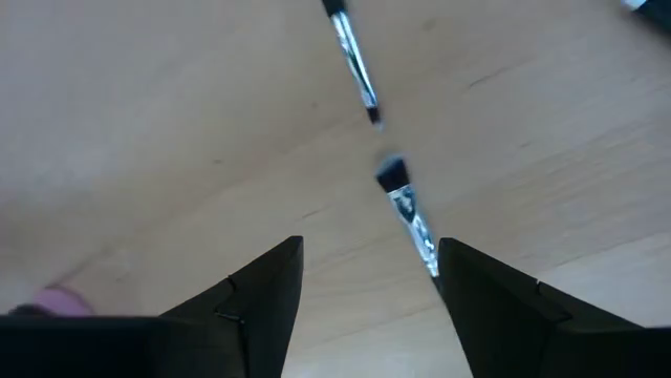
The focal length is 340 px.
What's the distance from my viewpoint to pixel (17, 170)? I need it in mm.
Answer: 157mm
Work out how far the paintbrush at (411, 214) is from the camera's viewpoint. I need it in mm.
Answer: 135mm
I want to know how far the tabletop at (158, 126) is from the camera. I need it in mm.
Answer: 137mm
